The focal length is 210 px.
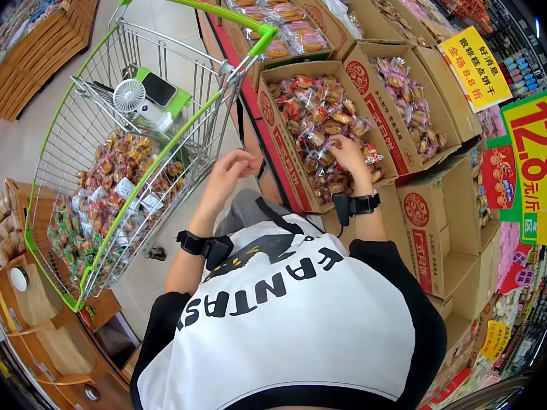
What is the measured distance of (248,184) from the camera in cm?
134.4

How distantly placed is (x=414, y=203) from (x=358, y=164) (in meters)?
0.268

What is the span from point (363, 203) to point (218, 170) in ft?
0.928

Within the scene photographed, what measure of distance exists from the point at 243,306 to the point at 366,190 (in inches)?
12.21

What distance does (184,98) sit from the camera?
0.523m

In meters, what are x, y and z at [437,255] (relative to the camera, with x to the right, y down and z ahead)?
(0.467, 0.148, 0.449)

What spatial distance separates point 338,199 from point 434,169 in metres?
0.394

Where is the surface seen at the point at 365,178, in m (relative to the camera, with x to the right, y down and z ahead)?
(0.183, -0.051, 0.387)

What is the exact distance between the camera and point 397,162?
1.659 ft

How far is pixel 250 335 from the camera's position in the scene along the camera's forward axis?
0.179 m

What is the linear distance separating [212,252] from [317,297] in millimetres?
216

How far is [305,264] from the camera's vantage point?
235 millimetres

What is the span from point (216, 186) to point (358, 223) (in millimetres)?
286

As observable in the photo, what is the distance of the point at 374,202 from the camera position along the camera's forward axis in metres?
0.382

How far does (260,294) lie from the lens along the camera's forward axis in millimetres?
219

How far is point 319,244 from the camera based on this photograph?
0.880 feet

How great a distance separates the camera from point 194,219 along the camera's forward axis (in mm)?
338

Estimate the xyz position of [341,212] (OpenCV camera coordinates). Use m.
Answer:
(0.144, 0.016, 0.427)
